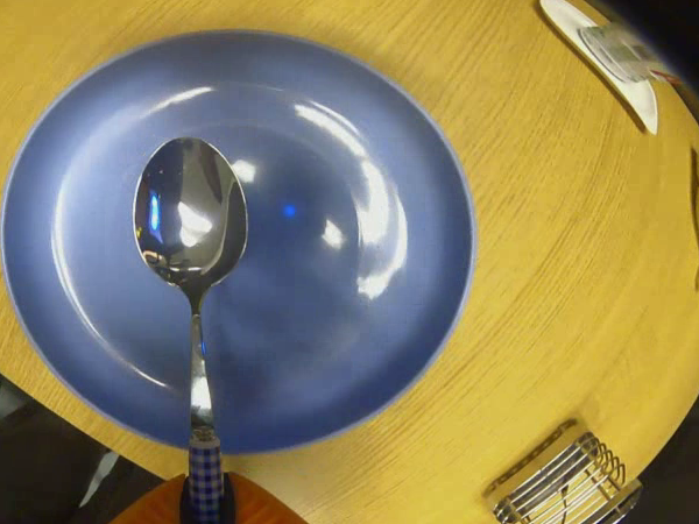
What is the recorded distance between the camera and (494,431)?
8.67 inches

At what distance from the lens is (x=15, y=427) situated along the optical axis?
0.995 ft

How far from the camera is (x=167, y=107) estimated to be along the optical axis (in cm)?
14.5

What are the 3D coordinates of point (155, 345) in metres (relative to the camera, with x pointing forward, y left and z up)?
(0.156, 0.089, -0.044)

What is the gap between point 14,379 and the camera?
14.6 cm

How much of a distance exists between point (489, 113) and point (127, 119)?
182 millimetres

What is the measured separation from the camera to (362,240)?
6.88 inches

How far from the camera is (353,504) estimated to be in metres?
0.205

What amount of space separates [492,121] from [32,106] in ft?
0.794

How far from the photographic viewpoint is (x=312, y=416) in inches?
6.43

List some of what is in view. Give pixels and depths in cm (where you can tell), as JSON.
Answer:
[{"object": "spoon", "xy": [190, 216], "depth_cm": 13.7}, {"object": "holder", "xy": [563, 495]}, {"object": "plate", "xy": [341, 384], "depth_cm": 17.2}]

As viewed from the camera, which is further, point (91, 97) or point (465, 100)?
point (465, 100)

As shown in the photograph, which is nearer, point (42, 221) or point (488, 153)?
point (42, 221)

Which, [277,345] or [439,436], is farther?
[439,436]

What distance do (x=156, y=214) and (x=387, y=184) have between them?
10.1cm

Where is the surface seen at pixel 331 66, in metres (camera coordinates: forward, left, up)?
(0.153, -0.001, 0.101)

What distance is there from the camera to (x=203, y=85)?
0.146m

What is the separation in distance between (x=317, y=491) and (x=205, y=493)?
0.131 metres
